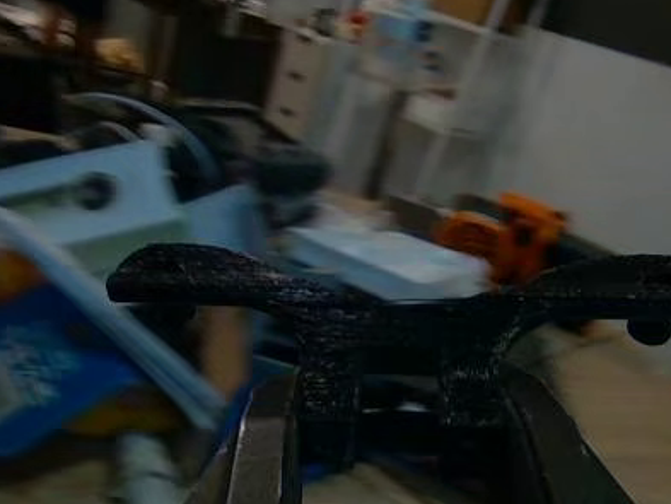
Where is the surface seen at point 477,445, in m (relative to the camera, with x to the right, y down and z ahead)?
(0.019, 0.026, 0.091)

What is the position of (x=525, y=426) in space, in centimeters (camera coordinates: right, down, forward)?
(2.3, 2.1, 8.4)

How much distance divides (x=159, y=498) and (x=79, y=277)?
0.102 metres

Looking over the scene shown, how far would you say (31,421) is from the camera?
0.295 meters

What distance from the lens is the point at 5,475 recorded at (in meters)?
0.308

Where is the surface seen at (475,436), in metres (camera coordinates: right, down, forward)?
(0.018, 0.024, 0.090)

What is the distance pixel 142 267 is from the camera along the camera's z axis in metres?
0.118

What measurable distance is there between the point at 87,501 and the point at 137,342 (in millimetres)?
78

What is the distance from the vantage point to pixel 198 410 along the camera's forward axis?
300mm

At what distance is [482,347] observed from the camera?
10.4 centimetres

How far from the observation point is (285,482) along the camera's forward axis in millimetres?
79

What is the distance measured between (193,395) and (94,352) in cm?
4.8

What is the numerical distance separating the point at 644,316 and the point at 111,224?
274 millimetres

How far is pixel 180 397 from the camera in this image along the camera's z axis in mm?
302

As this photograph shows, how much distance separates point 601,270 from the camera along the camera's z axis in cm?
11.4

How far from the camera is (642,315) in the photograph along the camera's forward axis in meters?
0.108
